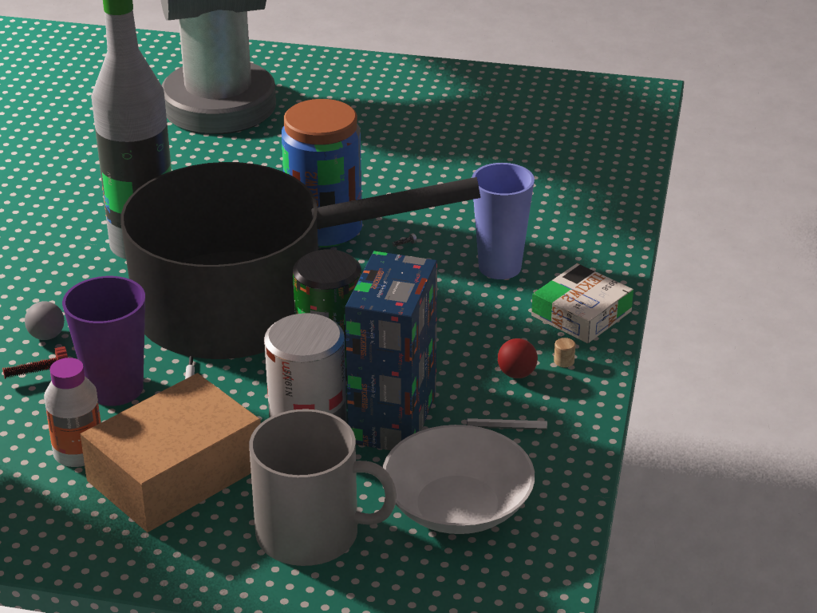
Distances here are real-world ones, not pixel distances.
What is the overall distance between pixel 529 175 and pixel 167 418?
49.0 centimetres

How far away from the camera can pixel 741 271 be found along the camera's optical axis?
129.25 inches

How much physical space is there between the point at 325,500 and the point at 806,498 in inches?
58.64

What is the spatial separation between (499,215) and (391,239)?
16.7cm

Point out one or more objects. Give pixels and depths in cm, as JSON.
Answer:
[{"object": "cylinder", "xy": [564, 352], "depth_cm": 171.0}]

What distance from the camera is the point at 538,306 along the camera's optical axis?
177.9cm

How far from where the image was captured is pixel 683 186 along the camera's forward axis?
3.539 metres

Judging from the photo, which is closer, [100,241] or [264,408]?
[264,408]

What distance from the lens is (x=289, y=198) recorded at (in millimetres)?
1818

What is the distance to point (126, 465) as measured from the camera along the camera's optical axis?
151.1cm

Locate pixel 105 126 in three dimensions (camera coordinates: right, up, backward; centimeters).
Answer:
(-31.7, 18.8, -178.9)

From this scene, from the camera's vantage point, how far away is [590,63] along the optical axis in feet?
13.078

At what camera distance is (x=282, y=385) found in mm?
1578

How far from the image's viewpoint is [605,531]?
1.526 meters

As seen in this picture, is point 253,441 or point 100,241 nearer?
point 253,441

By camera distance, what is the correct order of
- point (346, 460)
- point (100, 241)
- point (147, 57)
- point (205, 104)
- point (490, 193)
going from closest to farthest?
point (346, 460) < point (490, 193) < point (100, 241) < point (205, 104) < point (147, 57)

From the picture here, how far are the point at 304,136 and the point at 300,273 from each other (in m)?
0.232

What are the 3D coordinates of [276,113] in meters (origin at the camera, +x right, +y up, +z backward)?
(-0.166, 0.242, -2.149)
